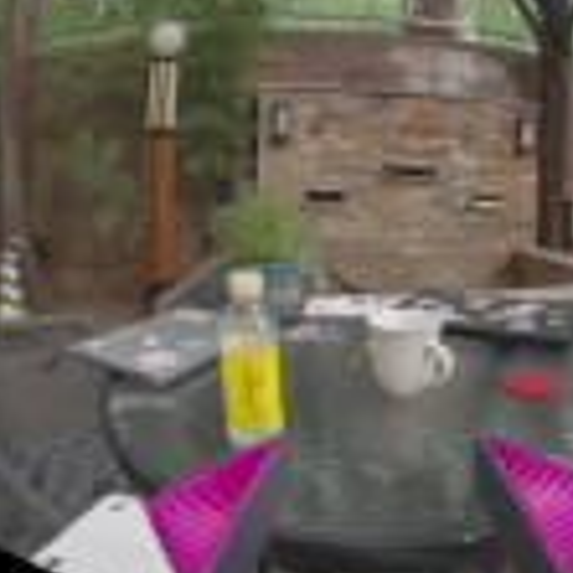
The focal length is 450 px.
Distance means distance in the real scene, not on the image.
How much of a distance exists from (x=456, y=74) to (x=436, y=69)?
203 millimetres

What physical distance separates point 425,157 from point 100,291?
2.884m

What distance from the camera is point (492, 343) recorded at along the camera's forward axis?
0.678 m

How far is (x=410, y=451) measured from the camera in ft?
1.321

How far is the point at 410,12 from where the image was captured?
11.185 feet

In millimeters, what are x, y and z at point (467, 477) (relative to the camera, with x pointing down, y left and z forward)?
(170, -149, 346)

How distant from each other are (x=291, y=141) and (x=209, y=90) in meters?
0.967

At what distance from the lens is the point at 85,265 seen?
3.277 meters

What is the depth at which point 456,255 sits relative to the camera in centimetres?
375.1

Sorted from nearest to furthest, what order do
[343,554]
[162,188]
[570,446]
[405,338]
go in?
[343,554]
[570,446]
[405,338]
[162,188]

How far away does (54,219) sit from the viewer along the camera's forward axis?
124.45 inches

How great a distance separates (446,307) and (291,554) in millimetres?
629

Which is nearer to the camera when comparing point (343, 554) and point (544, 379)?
point (343, 554)

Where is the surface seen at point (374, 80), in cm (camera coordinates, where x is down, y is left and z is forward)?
(-176.4, -69.0, 352.0)

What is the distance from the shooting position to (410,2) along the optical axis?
338.8 cm

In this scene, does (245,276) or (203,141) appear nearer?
(245,276)

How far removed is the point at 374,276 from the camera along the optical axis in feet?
12.307

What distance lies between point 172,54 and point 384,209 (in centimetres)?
212.1

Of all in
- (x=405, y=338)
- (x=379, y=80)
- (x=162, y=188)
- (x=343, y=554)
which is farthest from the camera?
(x=379, y=80)

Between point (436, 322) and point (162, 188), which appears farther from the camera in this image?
point (162, 188)

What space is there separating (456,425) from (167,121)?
8.384 ft

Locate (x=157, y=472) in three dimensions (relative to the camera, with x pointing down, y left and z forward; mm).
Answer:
(170, 127, 381)

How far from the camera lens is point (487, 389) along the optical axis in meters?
0.519
